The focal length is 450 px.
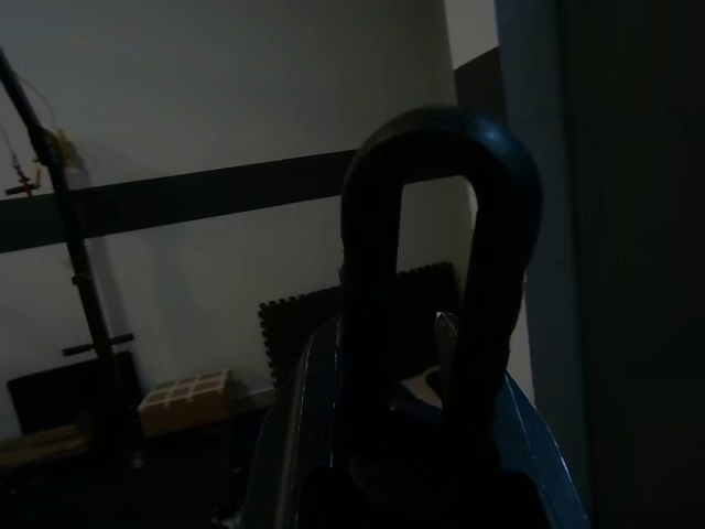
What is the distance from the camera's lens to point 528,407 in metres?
0.08

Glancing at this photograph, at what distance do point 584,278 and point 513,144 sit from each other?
3.017 ft

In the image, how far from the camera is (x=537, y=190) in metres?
0.09

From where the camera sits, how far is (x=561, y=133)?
86.9 centimetres

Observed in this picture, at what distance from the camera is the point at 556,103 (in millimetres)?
862

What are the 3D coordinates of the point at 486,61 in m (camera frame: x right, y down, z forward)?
(0.258, -0.400, 0.887)

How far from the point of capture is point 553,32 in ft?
2.76

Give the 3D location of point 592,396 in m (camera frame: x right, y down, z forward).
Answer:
(0.498, 0.280, 0.945)

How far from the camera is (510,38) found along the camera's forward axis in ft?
2.73

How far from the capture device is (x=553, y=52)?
84.5 cm

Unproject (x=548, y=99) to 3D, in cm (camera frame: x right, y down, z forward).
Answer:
(36.6, -31.2, 85.4)

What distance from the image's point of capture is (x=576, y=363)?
3.149ft

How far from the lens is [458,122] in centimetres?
8.2
